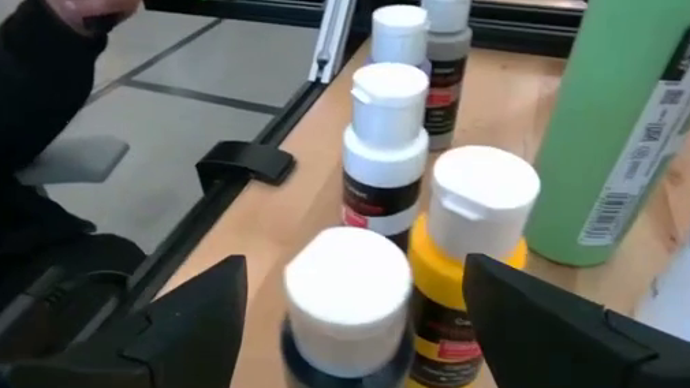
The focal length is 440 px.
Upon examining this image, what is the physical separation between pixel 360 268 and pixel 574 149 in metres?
0.136

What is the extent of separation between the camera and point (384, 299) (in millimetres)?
91

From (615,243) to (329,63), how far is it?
248mm

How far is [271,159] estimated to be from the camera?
278 mm

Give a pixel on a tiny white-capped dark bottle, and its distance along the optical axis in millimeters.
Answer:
(347, 317), 87 millimeters

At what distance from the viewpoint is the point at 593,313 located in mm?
76

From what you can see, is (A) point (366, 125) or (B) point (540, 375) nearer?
(B) point (540, 375)

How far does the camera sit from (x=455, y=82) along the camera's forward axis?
0.868 ft

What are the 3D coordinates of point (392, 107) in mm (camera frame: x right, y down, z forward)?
(16, -30, 156)

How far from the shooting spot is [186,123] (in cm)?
192.1

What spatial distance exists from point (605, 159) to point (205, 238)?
19.0 cm

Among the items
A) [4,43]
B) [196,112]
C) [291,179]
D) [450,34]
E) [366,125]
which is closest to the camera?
[366,125]

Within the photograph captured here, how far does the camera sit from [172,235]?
238mm

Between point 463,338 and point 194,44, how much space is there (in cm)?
278.2

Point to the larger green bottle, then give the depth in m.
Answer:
[656,99], 0.162 m

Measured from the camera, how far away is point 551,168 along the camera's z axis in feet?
0.670

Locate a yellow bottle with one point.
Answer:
[455,275]

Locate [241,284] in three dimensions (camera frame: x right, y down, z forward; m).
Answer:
(-0.023, 0.020, 0.097)

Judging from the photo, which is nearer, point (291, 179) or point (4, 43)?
point (291, 179)

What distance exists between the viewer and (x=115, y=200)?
59.99 inches
